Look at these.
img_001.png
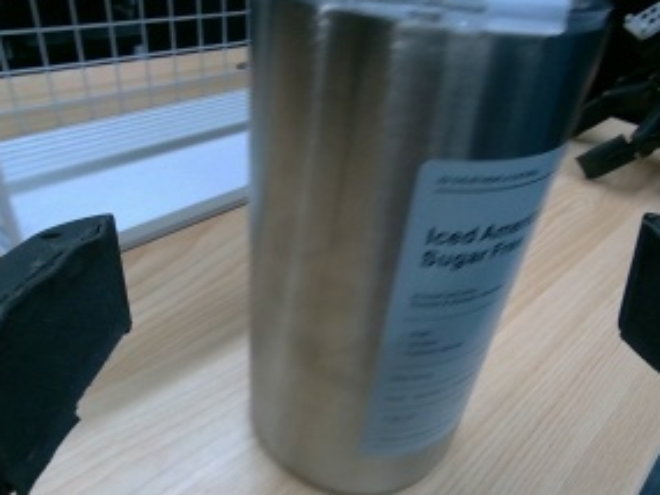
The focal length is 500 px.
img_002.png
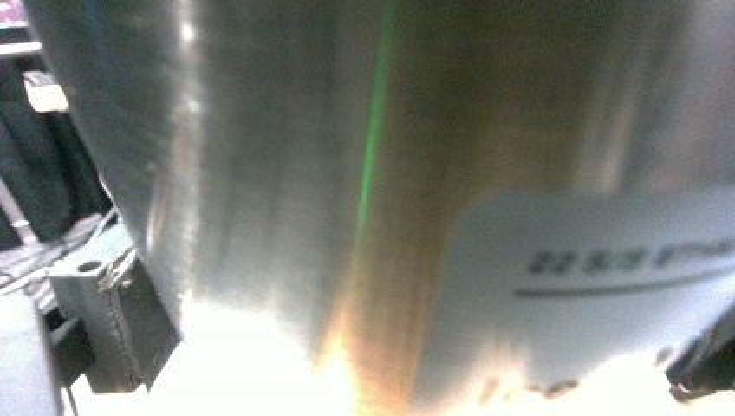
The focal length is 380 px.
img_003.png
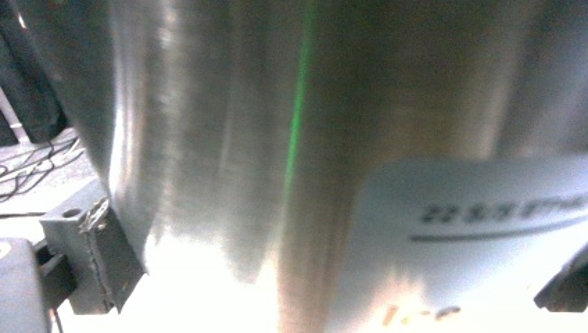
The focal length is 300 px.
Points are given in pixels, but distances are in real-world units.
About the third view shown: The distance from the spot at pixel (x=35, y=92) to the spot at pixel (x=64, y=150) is 12.9 in.
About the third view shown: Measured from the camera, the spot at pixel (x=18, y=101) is 60.8 in away.
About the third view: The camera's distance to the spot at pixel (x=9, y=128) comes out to 64.1 in.
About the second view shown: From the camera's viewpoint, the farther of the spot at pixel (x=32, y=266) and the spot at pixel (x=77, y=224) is the spot at pixel (x=77, y=224).
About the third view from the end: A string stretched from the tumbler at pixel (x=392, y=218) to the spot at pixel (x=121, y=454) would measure 6.1 in.
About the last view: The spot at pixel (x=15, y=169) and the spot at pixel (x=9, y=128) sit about 12.6 in from each other.
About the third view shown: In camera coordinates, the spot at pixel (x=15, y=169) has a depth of 58.3 in.
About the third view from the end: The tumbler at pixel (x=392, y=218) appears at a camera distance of 5.2 in.
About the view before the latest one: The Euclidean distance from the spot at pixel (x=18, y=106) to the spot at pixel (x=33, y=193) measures 14.7 in.
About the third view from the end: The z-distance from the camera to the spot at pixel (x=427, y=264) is 5.5 in.
